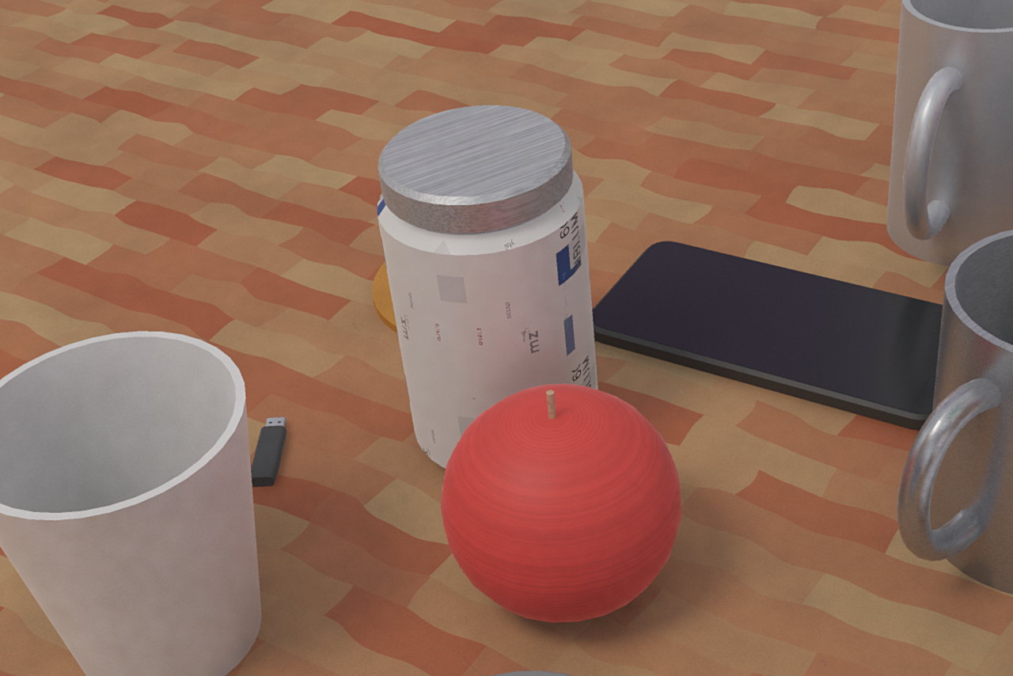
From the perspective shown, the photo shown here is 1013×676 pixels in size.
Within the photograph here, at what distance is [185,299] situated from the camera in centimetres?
69.0

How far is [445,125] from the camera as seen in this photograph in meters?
0.53

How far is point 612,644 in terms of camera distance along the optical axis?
0.50m

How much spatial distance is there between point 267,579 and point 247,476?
0.08 metres

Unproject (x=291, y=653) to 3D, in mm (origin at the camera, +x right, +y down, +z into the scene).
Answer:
(-74, 108, 508)

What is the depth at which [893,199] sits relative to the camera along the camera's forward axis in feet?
2.18

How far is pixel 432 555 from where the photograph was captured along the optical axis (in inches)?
21.23

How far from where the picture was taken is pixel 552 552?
1.517 ft

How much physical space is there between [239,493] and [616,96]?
41.5 centimetres

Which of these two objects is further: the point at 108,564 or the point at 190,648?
the point at 190,648

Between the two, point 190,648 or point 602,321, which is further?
point 602,321

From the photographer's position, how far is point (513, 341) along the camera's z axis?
20.57 inches

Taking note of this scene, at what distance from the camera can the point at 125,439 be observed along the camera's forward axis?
0.52 metres

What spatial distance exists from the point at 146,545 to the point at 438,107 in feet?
1.41

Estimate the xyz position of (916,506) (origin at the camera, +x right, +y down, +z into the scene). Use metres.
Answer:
(0.126, 0.052, 0.456)

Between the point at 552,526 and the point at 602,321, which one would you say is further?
the point at 602,321

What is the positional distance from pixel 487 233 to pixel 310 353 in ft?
0.56
